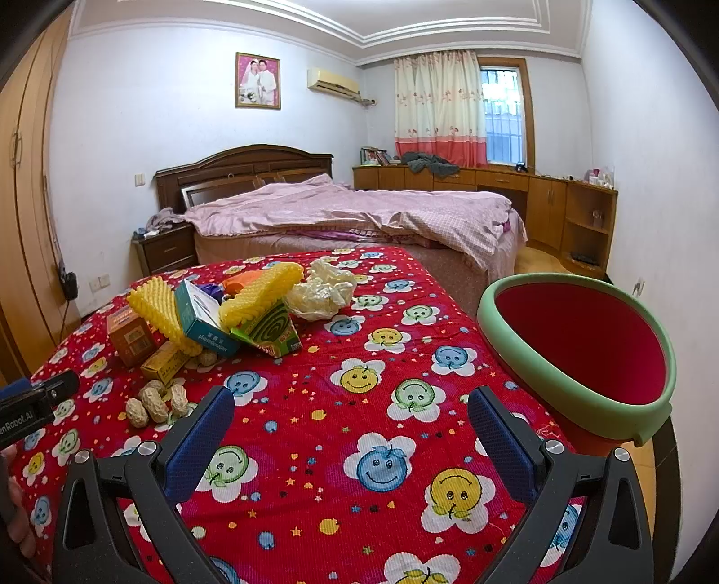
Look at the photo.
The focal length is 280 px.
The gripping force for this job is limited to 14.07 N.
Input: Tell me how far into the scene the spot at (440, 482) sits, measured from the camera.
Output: about 11 cm
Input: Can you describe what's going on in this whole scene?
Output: A gripper reaches over a surface covered in a red cloth with smiling flowers, where small boxes, peanuts, bumpy yellow items and a crumpled pale item are piled on the left. A green-rimmed bin with a red inside stands on the right. Behind them is a bedroom with a pink-covered bed, a framed wedding portrait, an air conditioner and a curtained window.
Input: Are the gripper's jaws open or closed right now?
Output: Wide open
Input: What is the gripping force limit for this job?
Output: The gripping force limit is 14.07 N.
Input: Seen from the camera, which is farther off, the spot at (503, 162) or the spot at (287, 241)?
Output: the spot at (503, 162)
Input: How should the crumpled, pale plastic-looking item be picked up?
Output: Pinch it gently from above
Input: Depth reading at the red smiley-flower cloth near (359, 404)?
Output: about 17 cm
